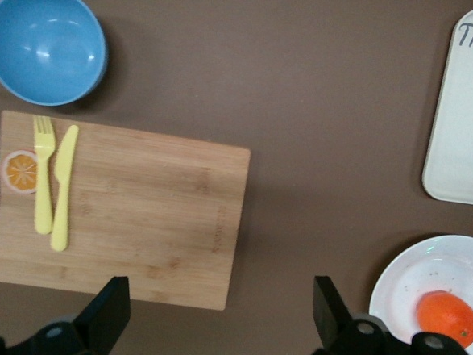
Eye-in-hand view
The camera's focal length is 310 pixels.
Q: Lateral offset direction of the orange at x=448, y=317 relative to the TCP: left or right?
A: Right.
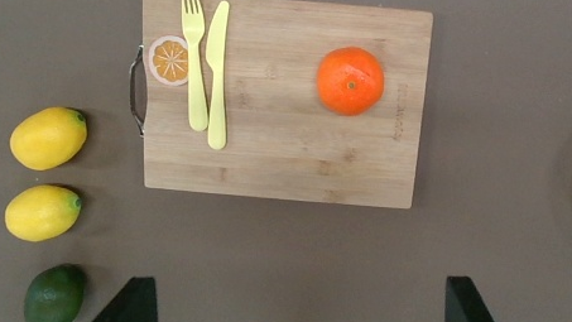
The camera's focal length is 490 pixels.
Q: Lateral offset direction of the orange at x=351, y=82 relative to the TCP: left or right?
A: Right.
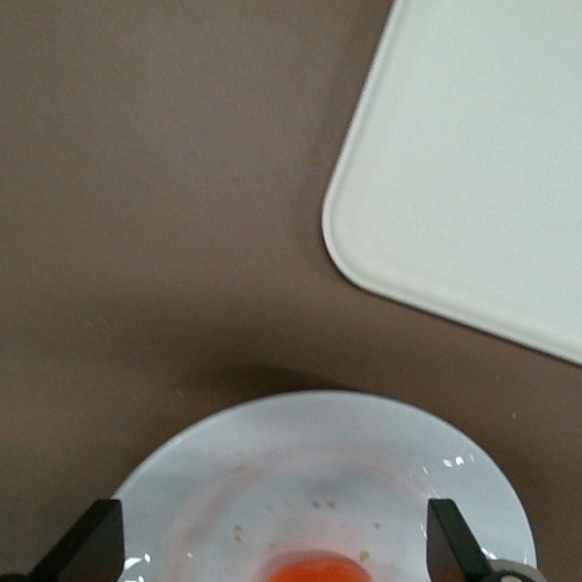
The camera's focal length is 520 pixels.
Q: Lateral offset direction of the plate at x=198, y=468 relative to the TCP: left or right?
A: Left.
